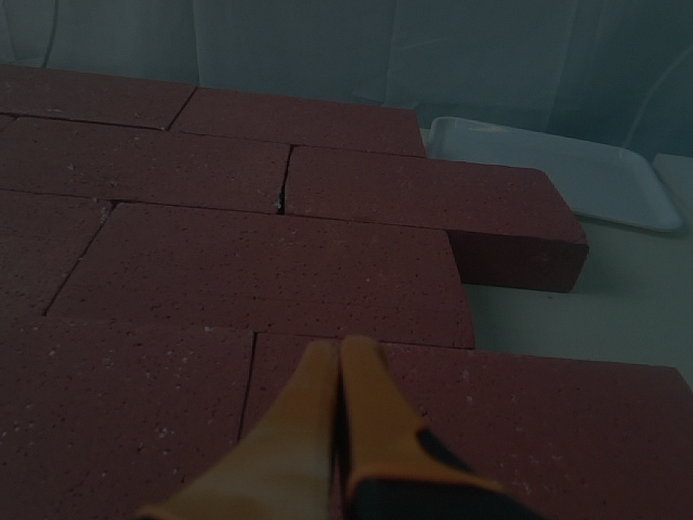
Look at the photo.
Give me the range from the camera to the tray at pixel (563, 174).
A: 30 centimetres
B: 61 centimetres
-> B
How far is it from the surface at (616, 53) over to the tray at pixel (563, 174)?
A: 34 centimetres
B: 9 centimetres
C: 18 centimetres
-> C
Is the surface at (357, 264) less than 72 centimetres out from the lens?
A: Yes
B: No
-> A
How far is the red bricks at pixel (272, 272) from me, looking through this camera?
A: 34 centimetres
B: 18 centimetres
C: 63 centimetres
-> A
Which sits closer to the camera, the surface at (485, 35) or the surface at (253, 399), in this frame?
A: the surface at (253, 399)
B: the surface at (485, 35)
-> A
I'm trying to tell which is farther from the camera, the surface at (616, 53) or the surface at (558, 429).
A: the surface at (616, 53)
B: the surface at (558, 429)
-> A
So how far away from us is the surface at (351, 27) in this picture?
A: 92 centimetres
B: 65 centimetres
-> B
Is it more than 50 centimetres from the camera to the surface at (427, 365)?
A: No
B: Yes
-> A
